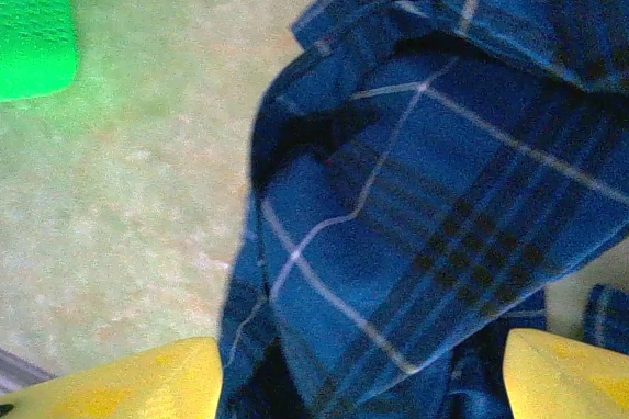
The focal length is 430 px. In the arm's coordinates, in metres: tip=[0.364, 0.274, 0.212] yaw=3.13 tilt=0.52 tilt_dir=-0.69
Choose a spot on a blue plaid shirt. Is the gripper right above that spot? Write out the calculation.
Blue plaid shirt: at (439, 207)
Going straight down, the gripper lands at: (451, 248)
Error right in the picture ~ -0.007 m
Error up in the picture ~ 0.016 m
Picture right, in the arm's axes = (cos(yaw), sin(yaw)) = (cos(3.13), sin(3.13)) = (-1.000, 0.012)
Picture up, in the arm's axes = (-sin(yaw), cos(yaw)) = (-0.012, -1.000)
Move = error right * picture right + error up * picture up = -0.007 * (-1.000, 0.012) + 0.016 * (-0.012, -1.000) = (0.007, -0.016) m
Target = tip + move = (0.364, 0.274) + (0.007, -0.016) = (0.371, 0.258) m
Distance to move = sqrt(0.007**2 + (-0.016)**2) = 0.017 m
Lined up (within 0.02 m)? 0.017 < 0.02, so yes
